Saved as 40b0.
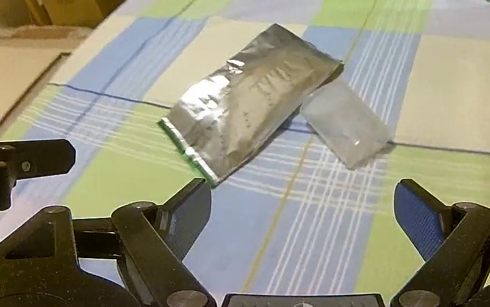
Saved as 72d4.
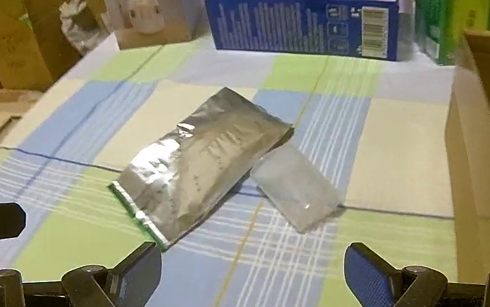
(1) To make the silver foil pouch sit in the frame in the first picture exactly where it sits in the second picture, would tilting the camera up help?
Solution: Yes
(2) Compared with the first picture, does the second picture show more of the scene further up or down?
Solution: Up
